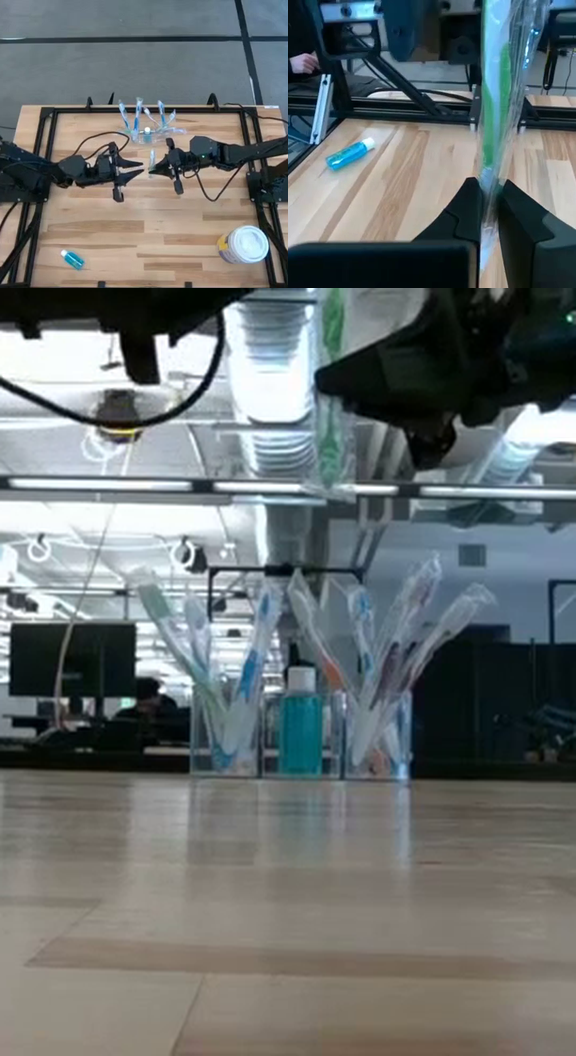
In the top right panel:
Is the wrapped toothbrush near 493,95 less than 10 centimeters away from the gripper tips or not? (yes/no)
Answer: yes
